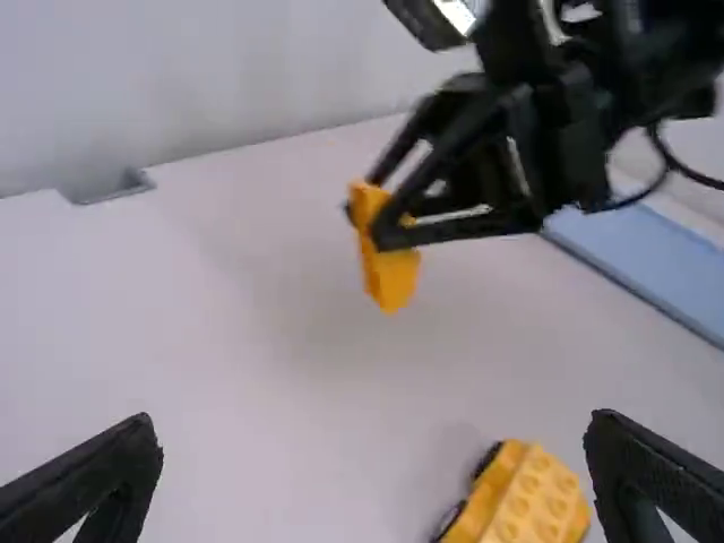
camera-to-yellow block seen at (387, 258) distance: 21 cm
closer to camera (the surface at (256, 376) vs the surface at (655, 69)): The surface at (655, 69)
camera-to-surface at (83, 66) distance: 33 cm
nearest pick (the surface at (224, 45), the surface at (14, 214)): The surface at (14, 214)
